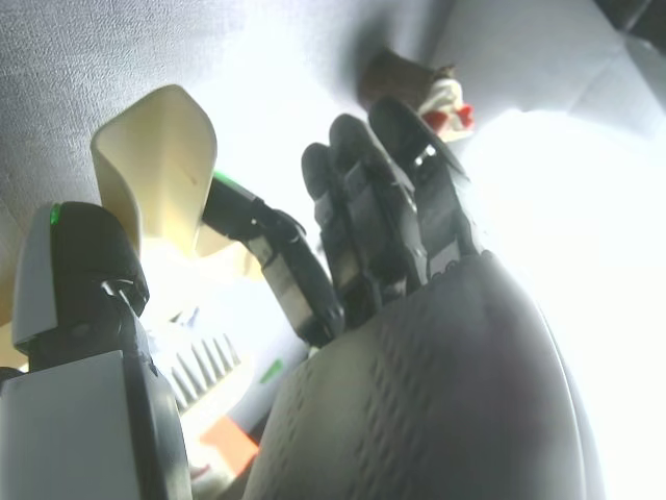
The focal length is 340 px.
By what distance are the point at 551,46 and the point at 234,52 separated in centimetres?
22.8

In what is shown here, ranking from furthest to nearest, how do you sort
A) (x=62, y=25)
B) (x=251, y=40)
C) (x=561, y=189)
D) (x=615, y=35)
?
(x=561, y=189) > (x=615, y=35) > (x=251, y=40) > (x=62, y=25)

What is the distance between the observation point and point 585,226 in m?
0.31

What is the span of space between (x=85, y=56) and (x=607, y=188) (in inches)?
13.17

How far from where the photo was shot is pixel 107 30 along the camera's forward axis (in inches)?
4.22

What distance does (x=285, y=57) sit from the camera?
0.580 ft

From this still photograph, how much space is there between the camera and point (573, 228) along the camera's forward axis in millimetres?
319

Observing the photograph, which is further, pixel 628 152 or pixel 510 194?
pixel 510 194

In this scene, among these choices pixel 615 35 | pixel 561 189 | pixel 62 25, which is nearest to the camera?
pixel 62 25

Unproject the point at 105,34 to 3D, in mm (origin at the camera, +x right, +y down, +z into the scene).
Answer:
(-80, -74, 107)

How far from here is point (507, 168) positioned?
0.32 m

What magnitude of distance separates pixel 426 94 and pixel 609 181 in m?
0.17

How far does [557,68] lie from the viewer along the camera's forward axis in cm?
25.1

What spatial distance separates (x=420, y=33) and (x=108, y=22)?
235mm

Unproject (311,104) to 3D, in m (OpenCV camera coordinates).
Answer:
(-0.028, -0.102, 0.217)

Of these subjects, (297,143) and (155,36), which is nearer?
(155,36)

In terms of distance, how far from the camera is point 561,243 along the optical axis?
1.108 ft

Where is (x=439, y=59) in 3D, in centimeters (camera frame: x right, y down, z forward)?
(7.5, -18.5, 30.7)

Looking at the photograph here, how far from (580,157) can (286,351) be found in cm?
47.6

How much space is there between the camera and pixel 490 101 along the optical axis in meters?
0.29

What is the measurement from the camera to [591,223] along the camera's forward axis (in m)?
0.30

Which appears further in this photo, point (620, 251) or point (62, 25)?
point (620, 251)

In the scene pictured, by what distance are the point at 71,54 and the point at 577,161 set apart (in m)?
0.32
